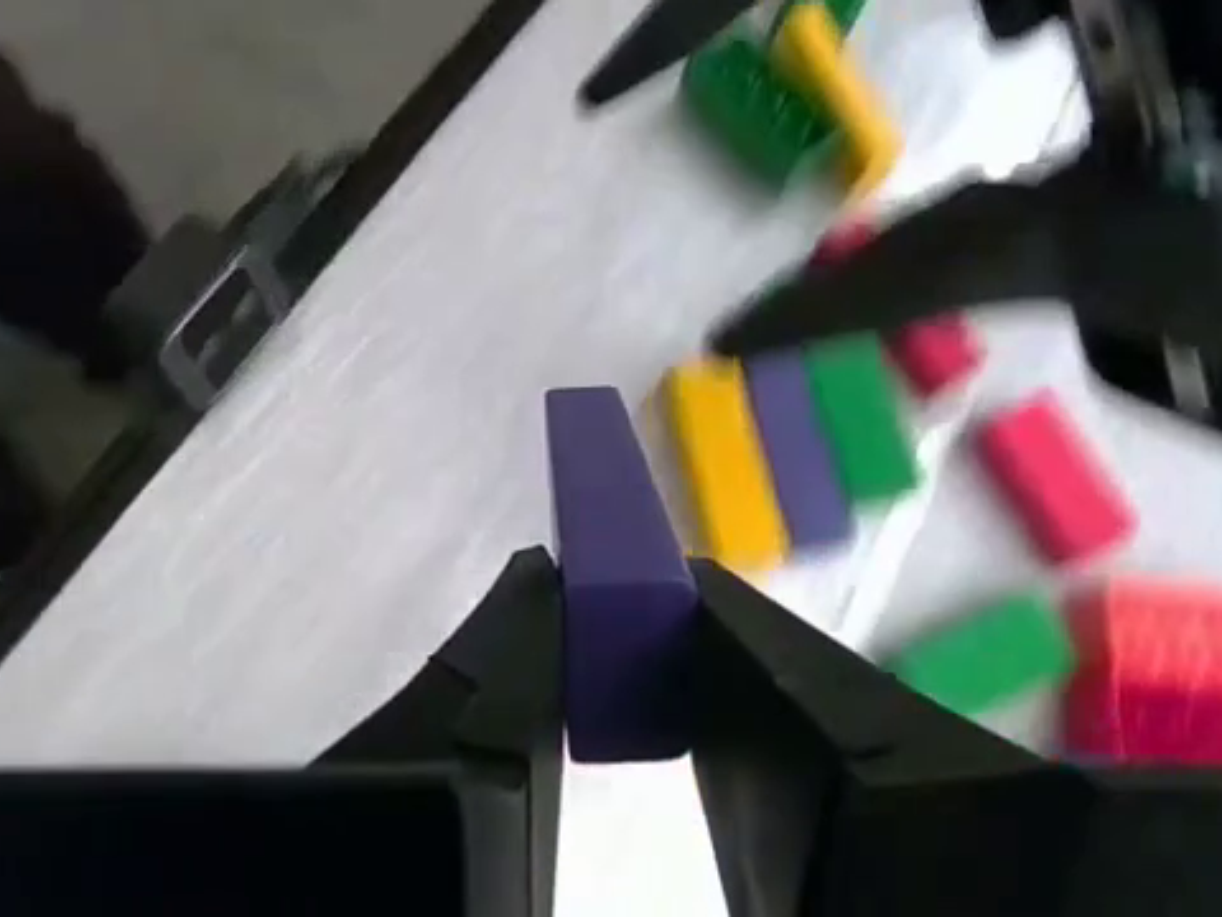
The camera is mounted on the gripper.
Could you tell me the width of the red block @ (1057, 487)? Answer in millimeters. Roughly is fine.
approx. 34 millimeters
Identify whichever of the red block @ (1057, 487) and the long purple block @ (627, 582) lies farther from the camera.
the red block
